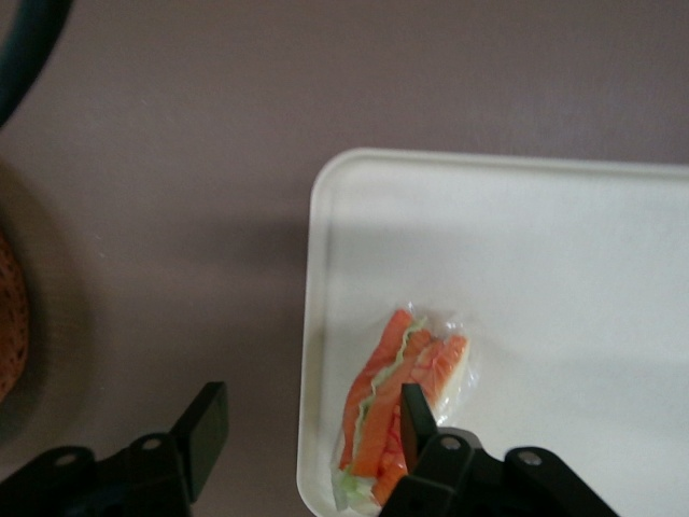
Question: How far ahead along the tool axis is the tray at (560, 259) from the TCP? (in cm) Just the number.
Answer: 9.2

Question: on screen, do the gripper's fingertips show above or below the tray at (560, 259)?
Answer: Below.

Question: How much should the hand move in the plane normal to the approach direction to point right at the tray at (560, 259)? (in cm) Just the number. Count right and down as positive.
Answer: +14.0, -4.1

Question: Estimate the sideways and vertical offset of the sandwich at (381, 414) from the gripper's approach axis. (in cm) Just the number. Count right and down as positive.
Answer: +2.9, +2.8

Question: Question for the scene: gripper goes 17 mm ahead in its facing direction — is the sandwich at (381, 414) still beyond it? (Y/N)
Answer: Y.

